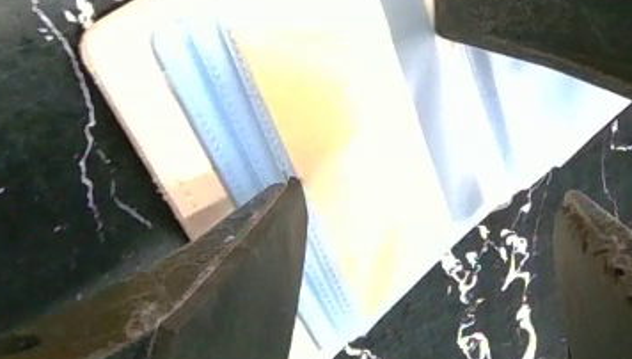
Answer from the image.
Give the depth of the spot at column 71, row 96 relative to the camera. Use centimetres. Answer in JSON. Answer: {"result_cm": 14.9}
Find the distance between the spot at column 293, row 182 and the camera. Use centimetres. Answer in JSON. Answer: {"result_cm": 14.6}
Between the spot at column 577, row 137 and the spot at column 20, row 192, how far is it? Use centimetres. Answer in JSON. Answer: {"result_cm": 15.7}
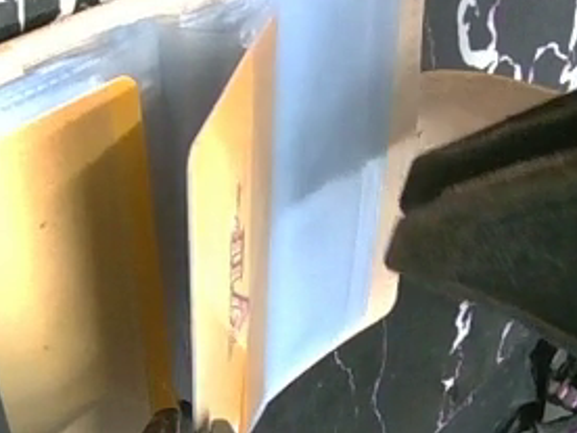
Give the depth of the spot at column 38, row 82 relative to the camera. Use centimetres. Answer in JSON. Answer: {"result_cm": 12.9}
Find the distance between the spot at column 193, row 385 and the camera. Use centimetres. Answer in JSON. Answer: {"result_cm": 14.1}
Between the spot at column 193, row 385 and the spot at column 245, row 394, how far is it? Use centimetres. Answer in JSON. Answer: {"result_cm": 3.7}
